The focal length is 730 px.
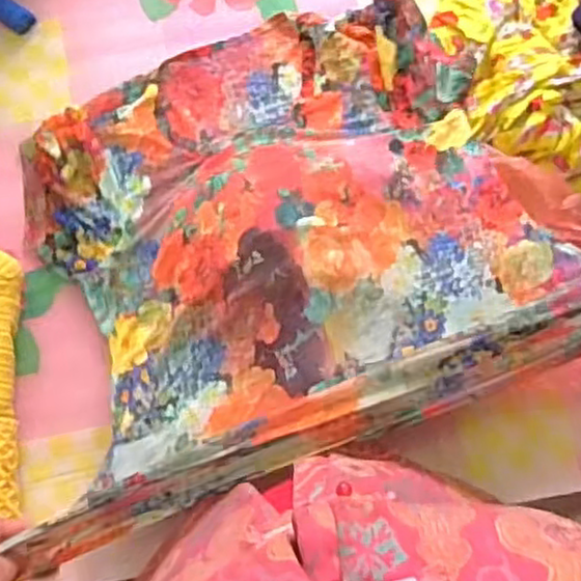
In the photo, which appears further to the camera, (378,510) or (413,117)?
(413,117)

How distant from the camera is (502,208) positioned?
645 mm

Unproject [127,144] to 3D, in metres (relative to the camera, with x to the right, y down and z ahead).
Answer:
(-0.170, -0.153, 0.765)

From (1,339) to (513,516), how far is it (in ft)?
1.753

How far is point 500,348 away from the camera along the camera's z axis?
502 millimetres

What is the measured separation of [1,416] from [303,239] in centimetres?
33.0

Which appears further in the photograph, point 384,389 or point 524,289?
point 524,289

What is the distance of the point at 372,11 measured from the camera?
0.780 m

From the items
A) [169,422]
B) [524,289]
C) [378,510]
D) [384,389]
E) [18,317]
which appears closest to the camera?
[378,510]

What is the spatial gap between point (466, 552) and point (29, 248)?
0.592 metres

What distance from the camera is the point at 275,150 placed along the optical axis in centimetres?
71.7

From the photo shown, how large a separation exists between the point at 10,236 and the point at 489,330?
20.15 inches

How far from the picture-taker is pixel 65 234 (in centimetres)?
74.4

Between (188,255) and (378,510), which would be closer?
(378,510)

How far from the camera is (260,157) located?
2.331 ft

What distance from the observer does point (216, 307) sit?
67.2 cm

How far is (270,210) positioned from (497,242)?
0.208 m

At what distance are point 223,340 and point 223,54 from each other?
326 millimetres

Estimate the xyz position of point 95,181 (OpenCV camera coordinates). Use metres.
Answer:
(-0.199, -0.113, 0.752)

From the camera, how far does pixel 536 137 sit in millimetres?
702

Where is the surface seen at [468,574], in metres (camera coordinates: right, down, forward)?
(0.074, 0.118, 0.305)

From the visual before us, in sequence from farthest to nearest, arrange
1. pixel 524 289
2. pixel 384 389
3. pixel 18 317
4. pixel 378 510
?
1. pixel 18 317
2. pixel 524 289
3. pixel 384 389
4. pixel 378 510

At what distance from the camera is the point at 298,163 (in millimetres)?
707
